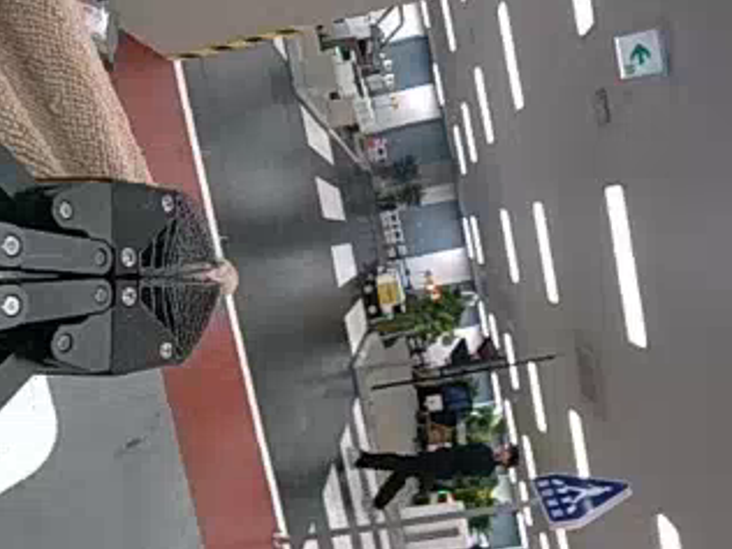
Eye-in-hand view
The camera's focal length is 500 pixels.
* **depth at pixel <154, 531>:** 1870mm.
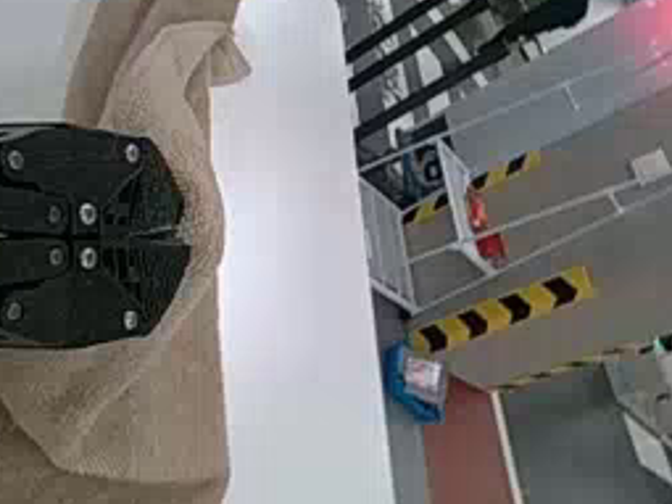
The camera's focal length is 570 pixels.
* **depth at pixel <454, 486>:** 2351mm.
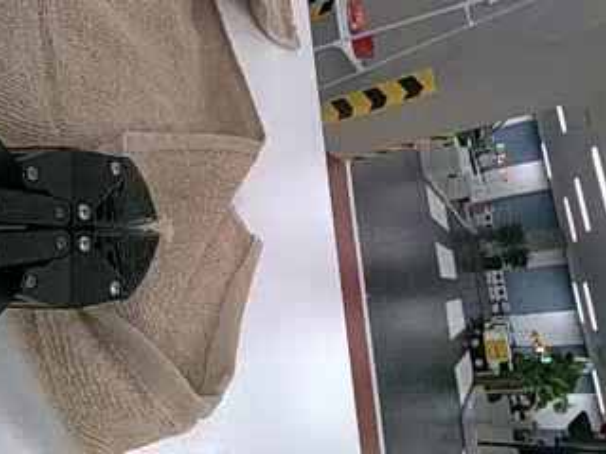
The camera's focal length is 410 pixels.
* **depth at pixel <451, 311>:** 6889mm.
